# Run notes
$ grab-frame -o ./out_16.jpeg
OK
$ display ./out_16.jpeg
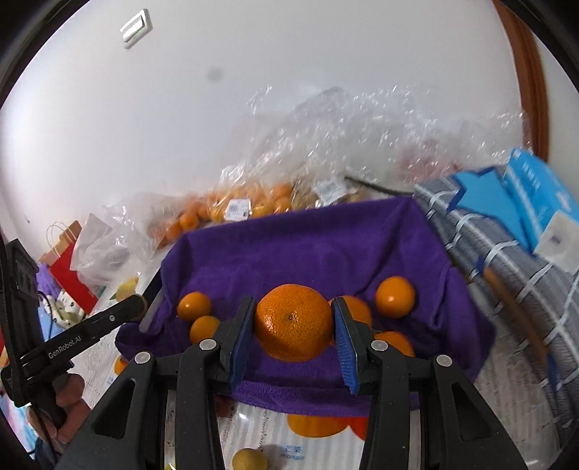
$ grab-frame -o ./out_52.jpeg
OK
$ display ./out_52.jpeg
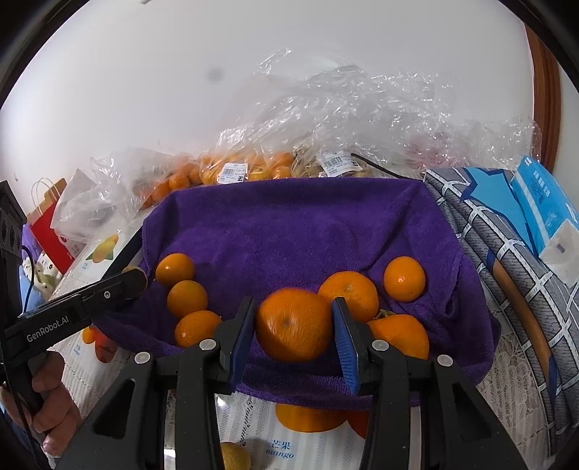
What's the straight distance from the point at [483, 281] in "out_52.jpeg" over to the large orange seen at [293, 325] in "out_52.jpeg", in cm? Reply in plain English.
The distance is about 17 cm.
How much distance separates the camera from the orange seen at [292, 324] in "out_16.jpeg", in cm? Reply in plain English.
10 cm from the camera.
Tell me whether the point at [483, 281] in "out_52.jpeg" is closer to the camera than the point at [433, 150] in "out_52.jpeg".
yes
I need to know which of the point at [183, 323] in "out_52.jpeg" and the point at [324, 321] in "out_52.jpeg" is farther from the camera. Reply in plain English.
The more distant is the point at [183, 323] in "out_52.jpeg".
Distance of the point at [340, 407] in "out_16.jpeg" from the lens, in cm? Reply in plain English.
Somewhere near 10 cm.
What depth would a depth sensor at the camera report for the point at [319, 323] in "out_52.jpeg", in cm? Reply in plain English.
Roughly 10 cm.
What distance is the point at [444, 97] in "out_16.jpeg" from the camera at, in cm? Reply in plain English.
Roughly 27 cm.
